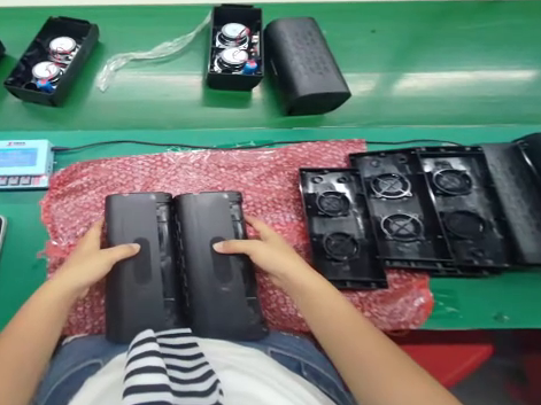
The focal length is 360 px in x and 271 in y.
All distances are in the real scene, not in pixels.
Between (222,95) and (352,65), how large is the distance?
11.98 inches

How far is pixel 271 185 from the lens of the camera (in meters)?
0.636

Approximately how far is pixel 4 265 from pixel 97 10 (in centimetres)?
76.8

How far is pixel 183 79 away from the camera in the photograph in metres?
0.664

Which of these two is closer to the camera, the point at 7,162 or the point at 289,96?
the point at 7,162

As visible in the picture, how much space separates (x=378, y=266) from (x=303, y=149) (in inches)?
9.80

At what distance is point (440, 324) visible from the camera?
681 millimetres

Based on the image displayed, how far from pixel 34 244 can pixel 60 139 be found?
23.3 cm

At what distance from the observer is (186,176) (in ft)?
1.956

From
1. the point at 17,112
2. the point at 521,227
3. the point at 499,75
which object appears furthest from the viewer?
the point at 499,75

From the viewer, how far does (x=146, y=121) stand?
61.3 centimetres

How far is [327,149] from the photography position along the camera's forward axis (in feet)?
2.203

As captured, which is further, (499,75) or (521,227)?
(499,75)

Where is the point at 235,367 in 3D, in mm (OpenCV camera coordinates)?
(-37, 181, 370)

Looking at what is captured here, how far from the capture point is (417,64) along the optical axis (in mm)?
794

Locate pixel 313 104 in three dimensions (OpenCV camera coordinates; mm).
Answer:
(74, -216, 625)

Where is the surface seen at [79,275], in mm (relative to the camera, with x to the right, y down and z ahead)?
(-207, 111, 397)

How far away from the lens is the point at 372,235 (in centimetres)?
64.6

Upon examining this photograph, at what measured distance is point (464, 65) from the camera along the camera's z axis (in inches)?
32.89

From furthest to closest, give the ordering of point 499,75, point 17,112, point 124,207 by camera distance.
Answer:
point 499,75 → point 17,112 → point 124,207

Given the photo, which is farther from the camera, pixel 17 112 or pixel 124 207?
pixel 17 112

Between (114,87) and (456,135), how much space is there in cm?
63.5

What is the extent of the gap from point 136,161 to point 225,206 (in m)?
0.192
